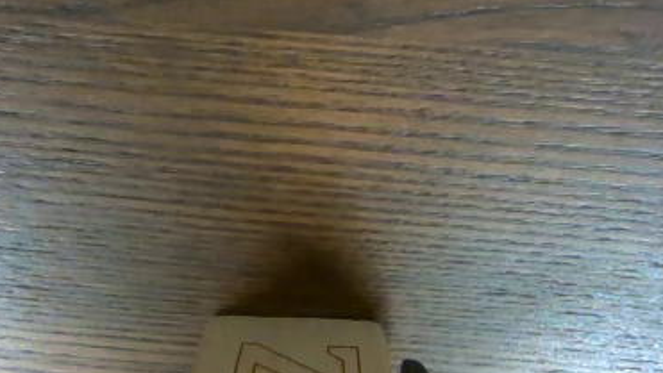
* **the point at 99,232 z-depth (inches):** 3.7
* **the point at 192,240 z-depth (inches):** 3.7
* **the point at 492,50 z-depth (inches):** 3.4
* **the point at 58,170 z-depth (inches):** 3.5
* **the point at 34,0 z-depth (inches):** 3.2
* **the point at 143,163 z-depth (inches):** 3.5
